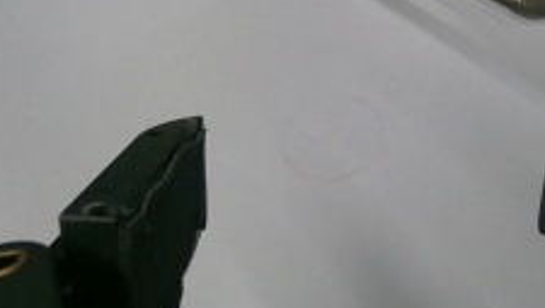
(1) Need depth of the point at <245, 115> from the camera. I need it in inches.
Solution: 8.7 inches
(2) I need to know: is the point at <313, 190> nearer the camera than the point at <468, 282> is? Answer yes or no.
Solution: No
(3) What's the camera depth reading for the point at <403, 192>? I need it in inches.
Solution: 7.1 inches
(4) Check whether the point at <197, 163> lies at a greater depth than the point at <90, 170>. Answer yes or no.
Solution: No
